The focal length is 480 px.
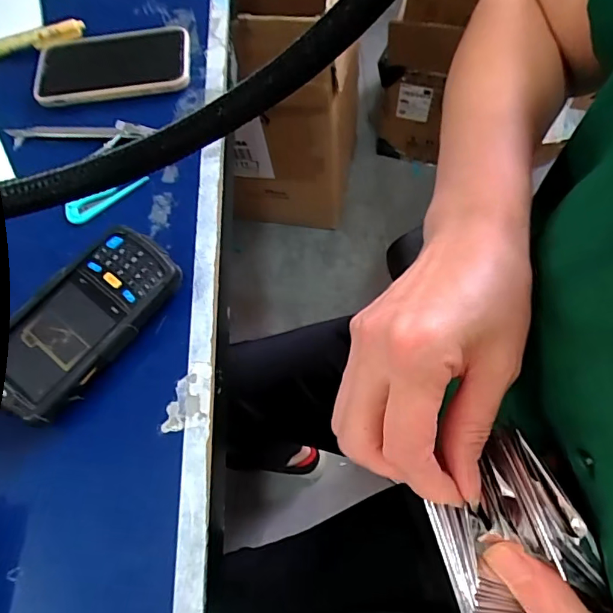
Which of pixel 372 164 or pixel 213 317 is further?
pixel 372 164

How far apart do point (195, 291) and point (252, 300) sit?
85.0 centimetres

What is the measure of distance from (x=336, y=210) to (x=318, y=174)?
166mm

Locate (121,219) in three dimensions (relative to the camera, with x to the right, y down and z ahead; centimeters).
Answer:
(-16.1, -7.6, 41.8)

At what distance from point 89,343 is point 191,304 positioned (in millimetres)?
78

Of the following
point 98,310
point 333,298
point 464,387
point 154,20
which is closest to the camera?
point 464,387

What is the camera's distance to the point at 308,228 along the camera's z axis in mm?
1323

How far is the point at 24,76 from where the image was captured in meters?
0.490

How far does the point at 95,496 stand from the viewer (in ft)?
1.069

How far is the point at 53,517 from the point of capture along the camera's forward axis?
32.3cm

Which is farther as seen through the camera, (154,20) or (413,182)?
(413,182)

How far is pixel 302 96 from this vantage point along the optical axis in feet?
2.754

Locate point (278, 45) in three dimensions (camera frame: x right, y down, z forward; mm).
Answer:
(-46, -424, 783)

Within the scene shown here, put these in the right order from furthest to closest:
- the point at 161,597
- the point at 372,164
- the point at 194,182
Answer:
the point at 372,164 → the point at 194,182 → the point at 161,597

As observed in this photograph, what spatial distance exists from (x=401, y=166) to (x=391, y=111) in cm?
18.6

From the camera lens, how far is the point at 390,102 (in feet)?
3.839

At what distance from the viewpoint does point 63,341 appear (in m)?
0.345

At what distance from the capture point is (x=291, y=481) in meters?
1.043

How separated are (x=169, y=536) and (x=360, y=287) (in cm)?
98.1

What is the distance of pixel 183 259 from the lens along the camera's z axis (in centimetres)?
39.4

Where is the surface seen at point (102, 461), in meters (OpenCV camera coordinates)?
(-0.141, 0.107, 0.331)

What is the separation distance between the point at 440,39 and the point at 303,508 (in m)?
1.018
